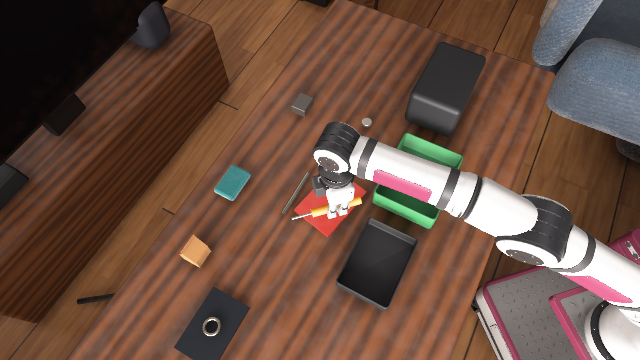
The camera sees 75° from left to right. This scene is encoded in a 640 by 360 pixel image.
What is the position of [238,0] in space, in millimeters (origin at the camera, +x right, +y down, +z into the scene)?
(-497, -1095, 2556)

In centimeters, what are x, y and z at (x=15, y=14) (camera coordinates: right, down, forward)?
(-89.3, -48.5, 122.8)

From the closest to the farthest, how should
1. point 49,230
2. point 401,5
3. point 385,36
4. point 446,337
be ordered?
point 446,337 < point 385,36 < point 49,230 < point 401,5

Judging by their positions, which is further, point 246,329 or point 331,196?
point 246,329

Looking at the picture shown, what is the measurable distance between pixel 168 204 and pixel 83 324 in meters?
0.59

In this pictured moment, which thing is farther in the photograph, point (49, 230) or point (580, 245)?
point (49, 230)

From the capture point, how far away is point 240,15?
2495 mm

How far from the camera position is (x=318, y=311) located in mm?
946

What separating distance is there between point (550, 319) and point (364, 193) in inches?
35.32

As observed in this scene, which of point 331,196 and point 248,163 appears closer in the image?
point 331,196

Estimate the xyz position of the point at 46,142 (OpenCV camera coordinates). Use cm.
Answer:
(-104.4, -14.3, 159.9)

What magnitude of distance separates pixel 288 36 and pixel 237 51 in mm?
305

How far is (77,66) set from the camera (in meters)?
1.49

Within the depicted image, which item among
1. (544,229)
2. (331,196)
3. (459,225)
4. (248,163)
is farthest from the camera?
(248,163)

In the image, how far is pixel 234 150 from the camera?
3.759 ft

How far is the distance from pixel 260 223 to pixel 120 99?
1015 millimetres

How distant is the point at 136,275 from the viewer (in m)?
0.99

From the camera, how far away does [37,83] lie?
138.1 centimetres

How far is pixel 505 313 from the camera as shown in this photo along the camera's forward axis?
4.777ft

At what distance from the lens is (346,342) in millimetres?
914

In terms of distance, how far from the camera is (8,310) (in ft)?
4.98

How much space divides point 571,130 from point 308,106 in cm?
156.9

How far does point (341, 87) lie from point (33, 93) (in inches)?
40.14
